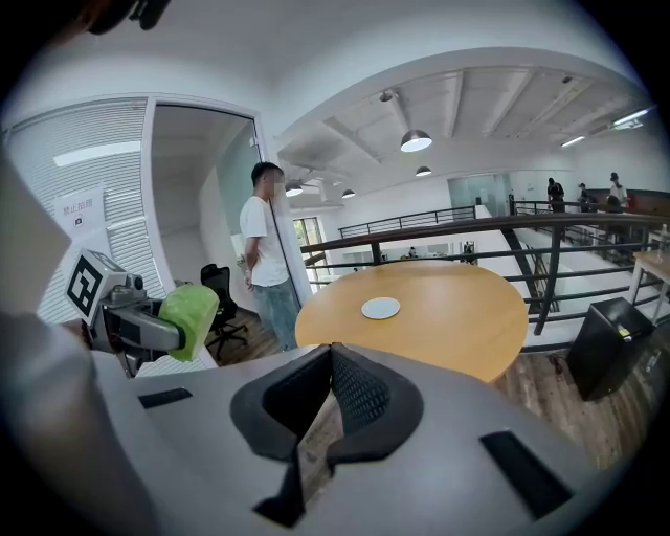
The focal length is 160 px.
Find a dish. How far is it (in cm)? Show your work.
Location: (382, 309)
Opposite edges: (361, 308), (399, 308)
Size in pixels = 399 - 361 = 38 px
True size ≈ 15.6 cm
Distance from the camera = focal length × true size / size in pixels = 160 × 15.6 / 38 = 65.7 cm
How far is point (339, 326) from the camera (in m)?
0.587
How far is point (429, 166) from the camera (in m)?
5.213
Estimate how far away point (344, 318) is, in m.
0.632
